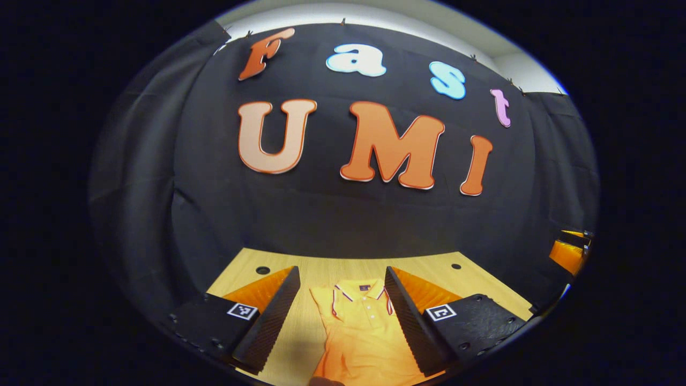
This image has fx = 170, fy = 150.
Input: Please tell me the depth of the spot at pixel (395, 123) as seen from the camera. Use cm. Roughly is fine. Answer in JSON.
Output: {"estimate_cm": 55}
Input: Please tell me the depth of the spot at pixel (465, 175) as seen from the camera. Use cm. Roughly is fine. Answer in JSON.
Output: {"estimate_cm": 62}
Input: Please tell me the depth of the spot at pixel (284, 74) as seen from the camera. Use cm. Roughly is fine. Answer in JSON.
Output: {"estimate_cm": 47}
Input: Please tell me the depth of the spot at pixel (215, 119) as seen from the camera. Use cm. Roughly is fine. Answer in JSON.
Output: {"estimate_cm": 48}
